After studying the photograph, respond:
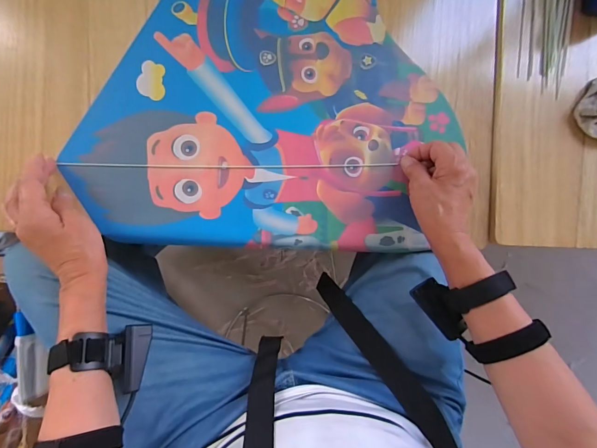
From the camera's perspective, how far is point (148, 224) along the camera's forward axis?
41.5 centimetres

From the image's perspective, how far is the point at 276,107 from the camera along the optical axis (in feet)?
1.419

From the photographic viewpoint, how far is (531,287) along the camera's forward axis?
106.4cm

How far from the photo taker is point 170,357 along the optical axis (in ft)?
1.306

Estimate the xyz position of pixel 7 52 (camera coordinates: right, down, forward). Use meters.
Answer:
(-0.356, -0.210, 0.393)

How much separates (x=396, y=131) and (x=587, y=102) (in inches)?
9.89

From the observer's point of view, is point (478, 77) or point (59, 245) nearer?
point (59, 245)

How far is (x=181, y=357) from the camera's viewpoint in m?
0.404

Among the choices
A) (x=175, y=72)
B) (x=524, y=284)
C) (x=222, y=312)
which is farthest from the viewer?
(x=524, y=284)

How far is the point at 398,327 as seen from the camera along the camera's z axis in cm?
43.5

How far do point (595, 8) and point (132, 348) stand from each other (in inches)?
28.56

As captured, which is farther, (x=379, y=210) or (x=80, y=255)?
(x=379, y=210)

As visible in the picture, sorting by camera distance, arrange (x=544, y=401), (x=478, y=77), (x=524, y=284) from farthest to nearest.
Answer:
1. (x=524, y=284)
2. (x=478, y=77)
3. (x=544, y=401)

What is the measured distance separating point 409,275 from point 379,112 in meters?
0.221

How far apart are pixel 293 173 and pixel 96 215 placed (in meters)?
0.251

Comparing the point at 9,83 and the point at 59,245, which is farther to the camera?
the point at 9,83

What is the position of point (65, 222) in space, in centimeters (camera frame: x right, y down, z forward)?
(-24.6, -0.2, 34.3)

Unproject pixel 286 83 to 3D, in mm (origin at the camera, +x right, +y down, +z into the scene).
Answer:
(-16, -181, 434)

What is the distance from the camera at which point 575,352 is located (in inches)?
43.44

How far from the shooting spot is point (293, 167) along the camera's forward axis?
17.21 inches

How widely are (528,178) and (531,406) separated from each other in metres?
0.285

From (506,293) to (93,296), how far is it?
0.427 metres

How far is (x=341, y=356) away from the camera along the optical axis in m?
0.438
